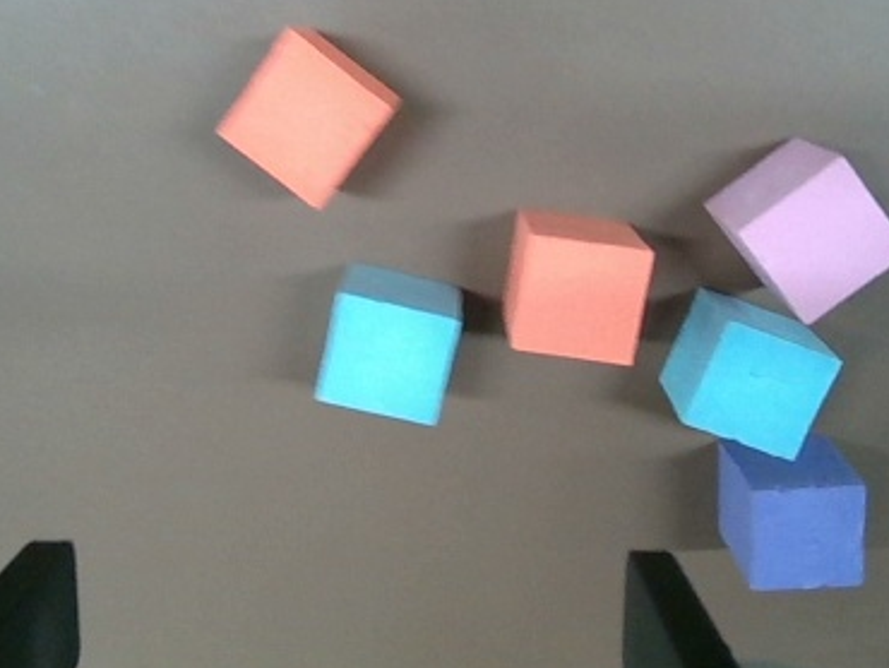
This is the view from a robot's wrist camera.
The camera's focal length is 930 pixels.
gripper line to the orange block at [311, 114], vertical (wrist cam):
up by 0.10 m
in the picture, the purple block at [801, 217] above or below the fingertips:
above
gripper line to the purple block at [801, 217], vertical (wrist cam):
up by 0.05 m
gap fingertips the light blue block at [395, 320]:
0.30 m
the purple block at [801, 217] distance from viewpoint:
0.44 m
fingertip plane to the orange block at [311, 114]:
0.28 m
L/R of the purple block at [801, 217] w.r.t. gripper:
right
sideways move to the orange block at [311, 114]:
left by 0.04 m
